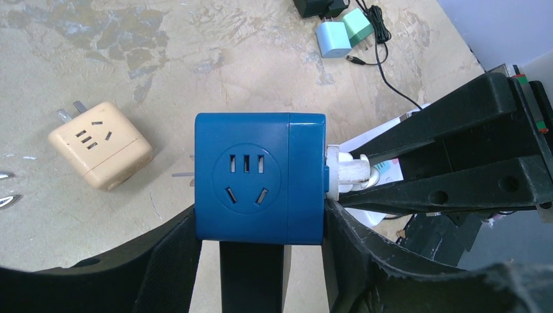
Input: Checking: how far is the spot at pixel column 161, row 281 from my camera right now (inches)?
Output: The spot at pixel column 161, row 281 is at a depth of 3.4 inches.
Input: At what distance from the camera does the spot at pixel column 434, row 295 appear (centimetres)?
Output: Looking through the camera, the spot at pixel column 434, row 295 is about 5.0 centimetres away.
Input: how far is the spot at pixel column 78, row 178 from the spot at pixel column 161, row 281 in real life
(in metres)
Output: As the crow flies, the spot at pixel column 161, row 281 to the spot at pixel column 78, row 178 is 0.240 metres.
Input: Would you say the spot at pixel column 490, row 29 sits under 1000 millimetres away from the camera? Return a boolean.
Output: True
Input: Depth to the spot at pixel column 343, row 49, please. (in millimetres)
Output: The distance between the lens and the spot at pixel column 343, row 49 is 405 millimetres.
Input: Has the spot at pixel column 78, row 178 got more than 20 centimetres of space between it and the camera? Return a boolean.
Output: True
